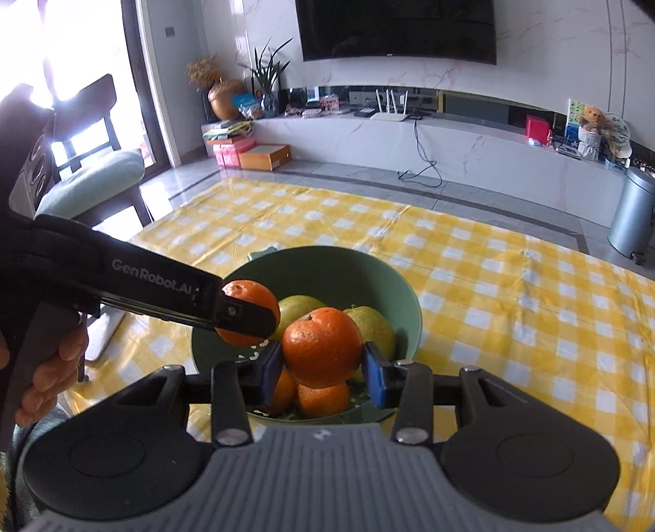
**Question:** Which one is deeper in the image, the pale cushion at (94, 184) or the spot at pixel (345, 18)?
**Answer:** spot at pixel (345, 18)

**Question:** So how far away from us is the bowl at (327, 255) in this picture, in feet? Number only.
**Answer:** 1.1

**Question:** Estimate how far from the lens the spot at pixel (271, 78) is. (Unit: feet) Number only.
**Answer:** 6.2

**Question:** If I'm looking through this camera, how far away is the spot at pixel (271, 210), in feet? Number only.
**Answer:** 1.9

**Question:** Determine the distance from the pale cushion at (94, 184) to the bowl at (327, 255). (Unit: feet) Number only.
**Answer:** 2.7

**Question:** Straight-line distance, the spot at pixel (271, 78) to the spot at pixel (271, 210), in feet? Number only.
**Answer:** 6.2

